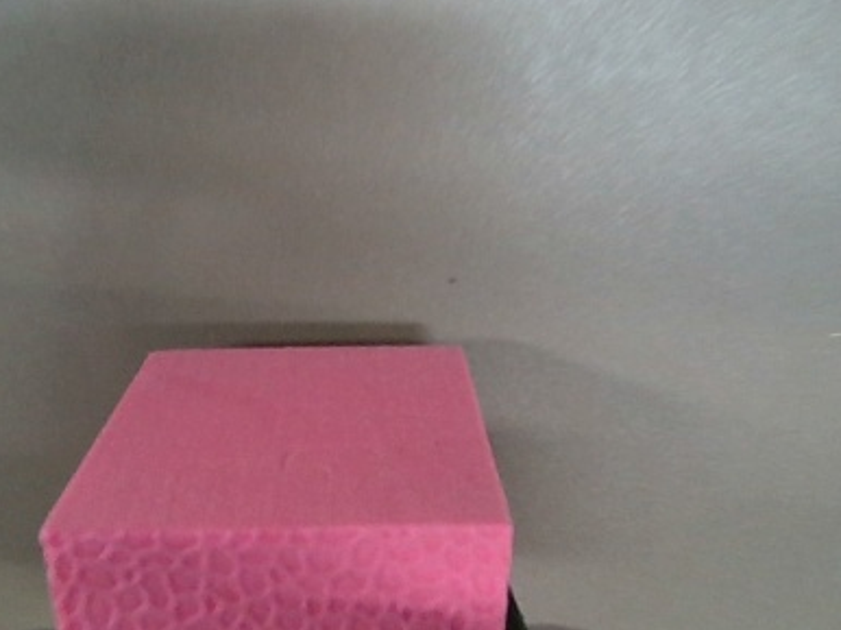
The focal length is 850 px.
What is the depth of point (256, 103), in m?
0.163
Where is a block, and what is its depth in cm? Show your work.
Position in the image: (277, 537)
Edge pixels: (49, 566), (508, 566)
Span in pixels = 508 - 49 = 459 px
Real span ~ 5.8 cm
Distance = focal length * real span / span in pixels = 850 * 5.8 / 459 = 10.7 cm
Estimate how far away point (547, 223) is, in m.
0.167
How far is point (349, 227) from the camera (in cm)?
16.9
